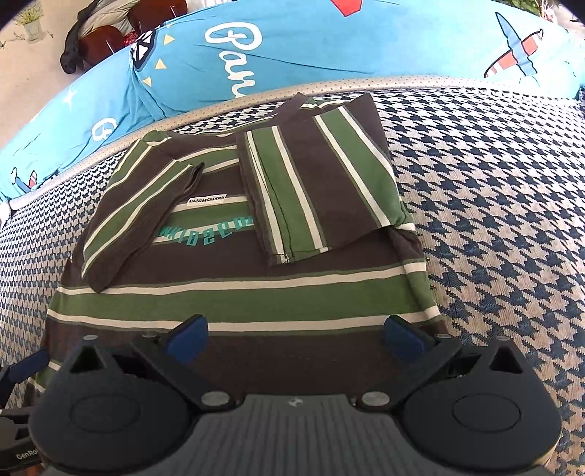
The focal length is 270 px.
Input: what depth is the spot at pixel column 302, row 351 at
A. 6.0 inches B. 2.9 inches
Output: A. 6.0 inches
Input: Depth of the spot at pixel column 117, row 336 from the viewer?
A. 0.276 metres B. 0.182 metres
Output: B. 0.182 metres
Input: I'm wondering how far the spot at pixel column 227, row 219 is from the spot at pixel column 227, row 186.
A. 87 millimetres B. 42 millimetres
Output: B. 42 millimetres
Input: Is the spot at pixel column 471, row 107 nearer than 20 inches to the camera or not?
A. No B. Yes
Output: B. Yes
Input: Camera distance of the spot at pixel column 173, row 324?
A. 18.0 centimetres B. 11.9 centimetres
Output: A. 18.0 centimetres
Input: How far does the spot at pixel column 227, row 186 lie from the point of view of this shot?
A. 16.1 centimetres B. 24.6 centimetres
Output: B. 24.6 centimetres
